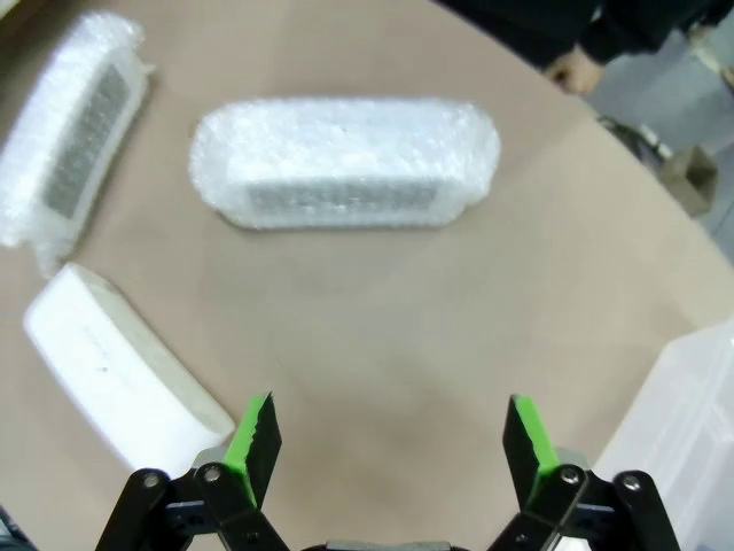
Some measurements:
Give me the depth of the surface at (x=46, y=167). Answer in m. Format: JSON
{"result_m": 0.194}
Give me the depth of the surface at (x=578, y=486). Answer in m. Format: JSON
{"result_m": 0.084}
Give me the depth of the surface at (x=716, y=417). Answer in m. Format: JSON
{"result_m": 0.278}
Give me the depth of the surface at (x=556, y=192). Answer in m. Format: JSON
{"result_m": 0.303}
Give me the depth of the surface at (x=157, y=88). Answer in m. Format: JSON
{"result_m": 0.286}
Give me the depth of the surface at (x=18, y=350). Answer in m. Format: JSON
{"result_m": 0.239}
